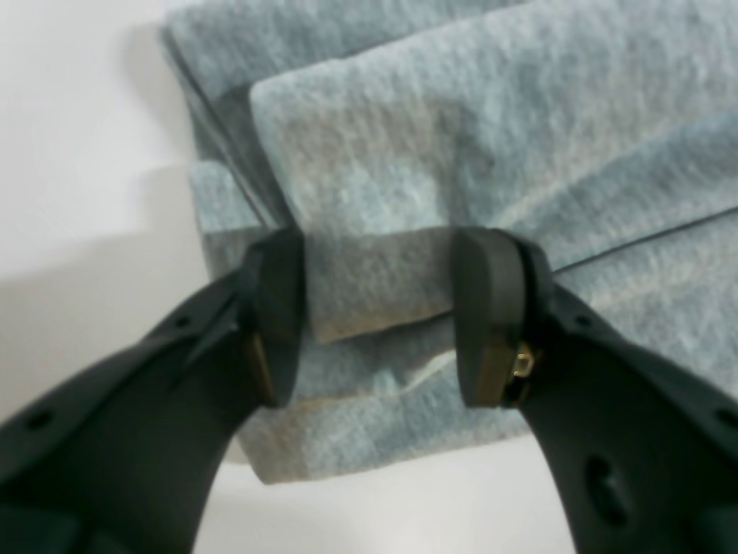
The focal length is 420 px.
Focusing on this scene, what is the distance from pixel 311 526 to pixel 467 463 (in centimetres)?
7.1

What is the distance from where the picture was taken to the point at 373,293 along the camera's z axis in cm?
10.7

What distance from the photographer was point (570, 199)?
10.5 cm

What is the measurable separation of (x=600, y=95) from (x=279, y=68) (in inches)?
3.15

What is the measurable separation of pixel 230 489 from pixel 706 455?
164 mm

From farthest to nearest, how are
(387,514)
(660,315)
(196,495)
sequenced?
(387,514) → (660,315) → (196,495)

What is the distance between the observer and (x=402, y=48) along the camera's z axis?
0.10m

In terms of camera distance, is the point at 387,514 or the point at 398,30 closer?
the point at 398,30

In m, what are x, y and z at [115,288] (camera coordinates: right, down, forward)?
(-0.083, 0.004, 0.142)

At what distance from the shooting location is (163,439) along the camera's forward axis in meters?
0.07

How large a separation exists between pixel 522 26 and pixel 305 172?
6.3cm

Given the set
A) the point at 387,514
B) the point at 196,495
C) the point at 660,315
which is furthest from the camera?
the point at 387,514

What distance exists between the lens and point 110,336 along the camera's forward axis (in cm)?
14.8

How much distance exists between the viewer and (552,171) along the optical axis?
10.1 centimetres

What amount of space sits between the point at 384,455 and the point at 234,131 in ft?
0.36

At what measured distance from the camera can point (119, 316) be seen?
0.476ft

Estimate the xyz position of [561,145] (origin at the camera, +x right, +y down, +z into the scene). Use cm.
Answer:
(4.7, -3.2, 9.9)

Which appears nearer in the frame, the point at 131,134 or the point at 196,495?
the point at 196,495

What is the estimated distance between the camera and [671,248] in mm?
106

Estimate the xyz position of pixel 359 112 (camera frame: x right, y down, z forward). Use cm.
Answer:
(-0.2, -3.7, 9.6)

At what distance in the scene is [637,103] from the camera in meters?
0.10

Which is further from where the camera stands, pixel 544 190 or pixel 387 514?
pixel 387 514

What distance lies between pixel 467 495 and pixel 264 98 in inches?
5.95
